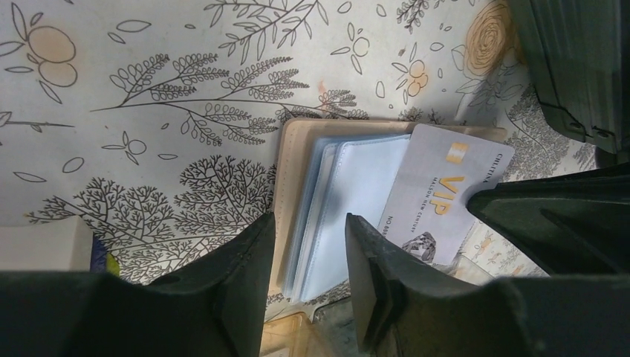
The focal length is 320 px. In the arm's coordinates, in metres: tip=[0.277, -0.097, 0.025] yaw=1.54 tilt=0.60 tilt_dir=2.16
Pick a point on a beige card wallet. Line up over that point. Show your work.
Beige card wallet: at (334, 179)
Spot straight below the gripper: (303, 212)
Gap right in the image: about 0.014 m
Gap up in the image: about 0.017 m
Image right, in the arm's axes = (cos(yaw), sin(yaw)) = (cos(1.54), sin(1.54)) = (0.031, 1.000)
Image up, in the arm's axes = (-sin(yaw), cos(yaw)) = (-1.000, 0.031)
Move = gap right * image right + gap up * image up = 0.014 * (0.031, 1.000) + 0.017 * (-1.000, 0.031) = (-0.017, 0.015) m
Target = tip + move = (0.277, -0.097) + (-0.017, 0.015) = (0.260, -0.082) m
Length of the move = sqrt((-0.017)^2 + 0.015^2) = 0.023 m
Lined up before the move (within 0.02 m)? 0.023 >= 0.02, so no
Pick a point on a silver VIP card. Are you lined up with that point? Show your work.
Silver VIP card: at (439, 190)
Spot straight below the gripper: (303, 212)
Gap right in the image: about 0.081 m
Gap up in the image: about -0.005 m (measured parallel to the ground, though from here the point appears above the landing spot)
Image right, in the arm's axes = (cos(yaw), sin(yaw)) = (cos(1.54), sin(1.54)) = (0.031, 1.000)
Image up, in the arm's axes = (-sin(yaw), cos(yaw)) = (-1.000, 0.031)
Move = gap right * image right + gap up * image up = 0.081 * (0.031, 1.000) + (-0.005) * (-1.000, 0.031) = (0.008, 0.081) m
Target = tip + move = (0.277, -0.097) + (0.008, 0.081) = (0.285, -0.016) m
Length of the move = sqrt(0.008^2 + 0.081^2) = 0.081 m
Lined up (within 0.02 m)? 0.081 >= 0.02, so no
